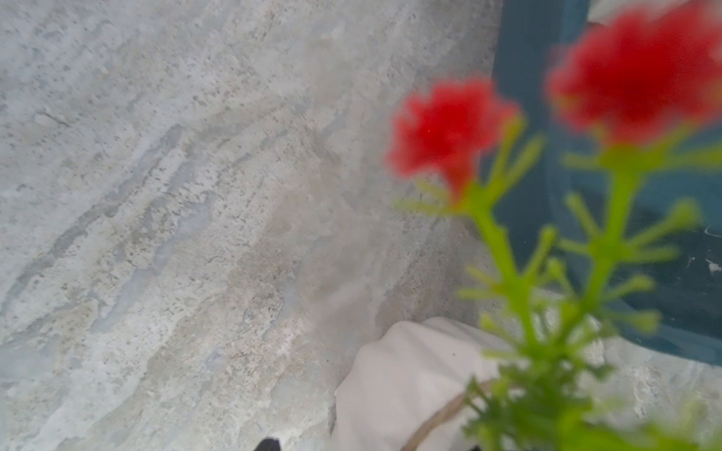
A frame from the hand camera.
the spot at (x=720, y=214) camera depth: 7.8 in
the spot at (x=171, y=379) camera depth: 5.5 in
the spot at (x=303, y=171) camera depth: 6.1 in
